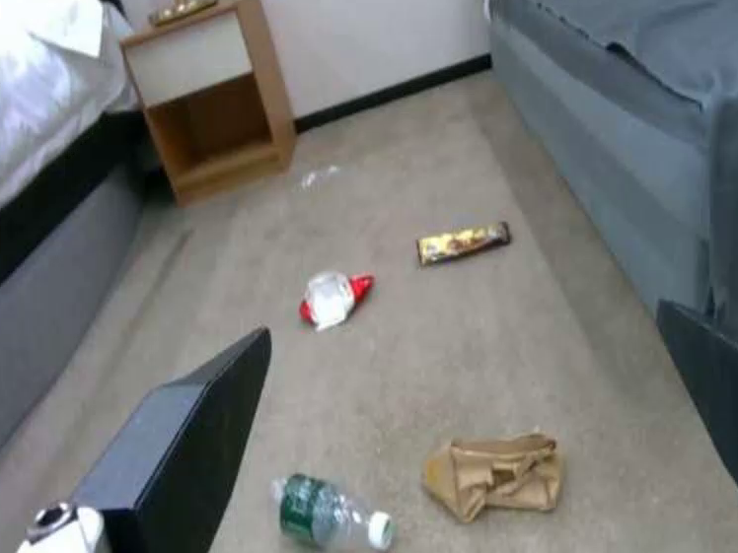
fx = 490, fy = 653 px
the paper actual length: 17.9 cm
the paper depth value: 61.1 cm
